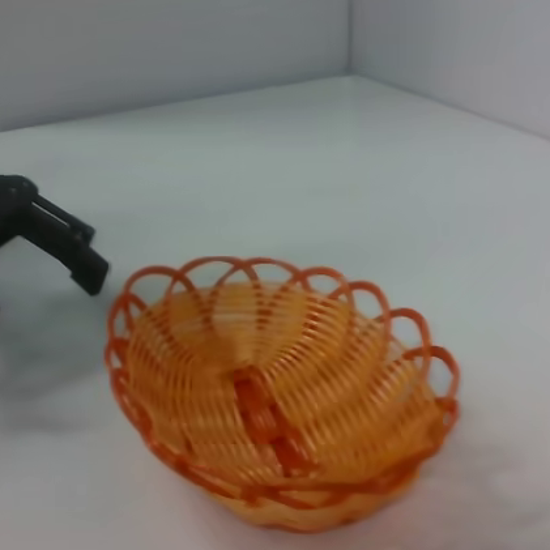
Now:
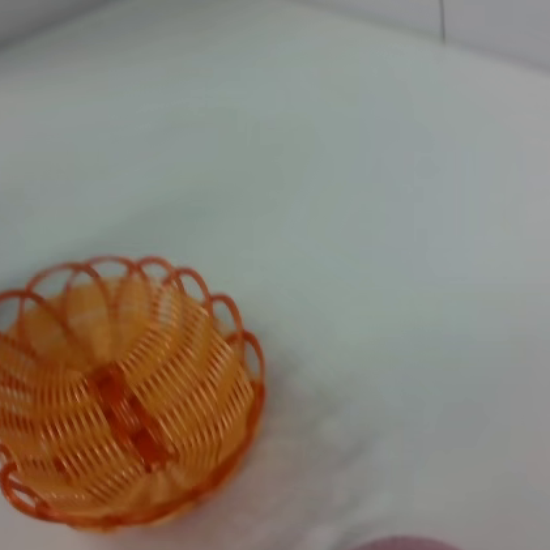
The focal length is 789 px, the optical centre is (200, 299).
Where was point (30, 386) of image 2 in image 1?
[164, 366]
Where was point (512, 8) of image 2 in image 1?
out of view
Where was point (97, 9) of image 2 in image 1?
[260, 94]
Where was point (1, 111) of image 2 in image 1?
[155, 152]
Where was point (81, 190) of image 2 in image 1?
[230, 223]
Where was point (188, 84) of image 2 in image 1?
[350, 161]
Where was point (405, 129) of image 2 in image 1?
out of view
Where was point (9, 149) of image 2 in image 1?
[159, 180]
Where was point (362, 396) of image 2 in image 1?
[547, 460]
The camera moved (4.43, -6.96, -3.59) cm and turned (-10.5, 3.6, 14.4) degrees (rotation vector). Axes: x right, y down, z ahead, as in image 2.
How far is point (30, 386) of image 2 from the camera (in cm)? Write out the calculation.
In image 1: (164, 366)
Lens distortion: small
Without the rotation = (164, 366) rotated by (10.5, -3.6, -14.4) degrees = (114, 236)
Disparity in y = 236 − 386 = -150 px
Pixels from centre = 236 − 299 = -63 px
Depth = (focal length × move down − pixels from centre × move ahead) ÷ disparity = (789 × (-6.96) − (-63) × (-3.59)) ÷ (-150) = (-5491.44 − 226.17) ÷ (-150) = -5717.61 ÷ (-150) = 38.1 cm
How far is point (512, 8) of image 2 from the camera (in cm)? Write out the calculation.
In image 1: out of view, so can't triangulate
Estimated depth ≈ 51.1 cm
